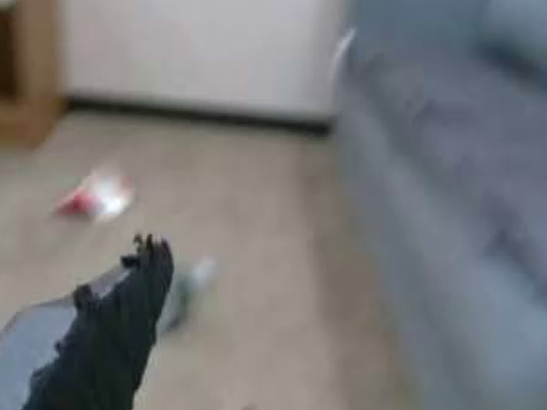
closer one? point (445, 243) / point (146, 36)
point (445, 243)

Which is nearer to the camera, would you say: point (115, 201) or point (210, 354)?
point (210, 354)

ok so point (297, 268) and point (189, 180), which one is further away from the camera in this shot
point (189, 180)

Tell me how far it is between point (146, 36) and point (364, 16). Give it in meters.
0.66 m

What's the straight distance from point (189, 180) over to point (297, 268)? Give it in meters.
0.44 m

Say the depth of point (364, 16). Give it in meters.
1.73 m

